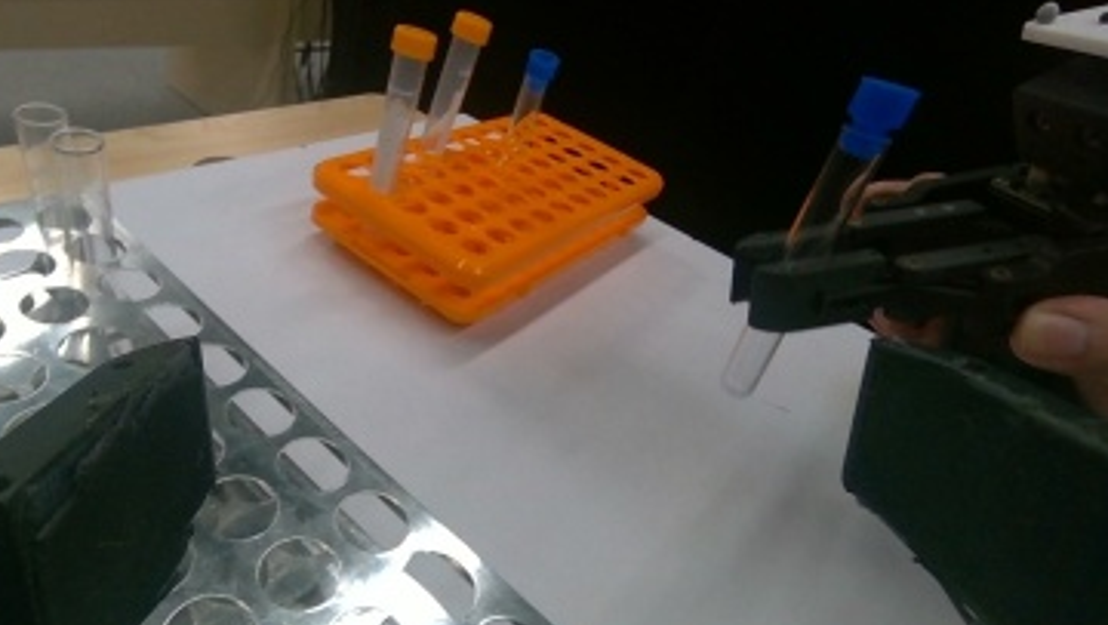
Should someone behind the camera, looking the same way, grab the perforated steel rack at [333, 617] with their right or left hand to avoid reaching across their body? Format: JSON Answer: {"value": "left"}
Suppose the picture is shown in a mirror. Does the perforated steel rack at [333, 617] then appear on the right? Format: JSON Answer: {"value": "yes"}
